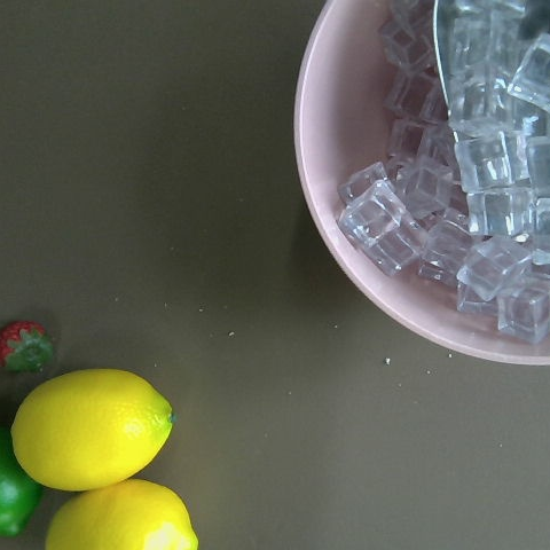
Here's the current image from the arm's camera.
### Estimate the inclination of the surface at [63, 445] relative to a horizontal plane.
about 7°

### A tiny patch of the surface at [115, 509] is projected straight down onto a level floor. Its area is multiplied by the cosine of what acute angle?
about 54°

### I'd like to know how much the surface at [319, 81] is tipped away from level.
about 76°

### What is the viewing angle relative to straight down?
about 12°

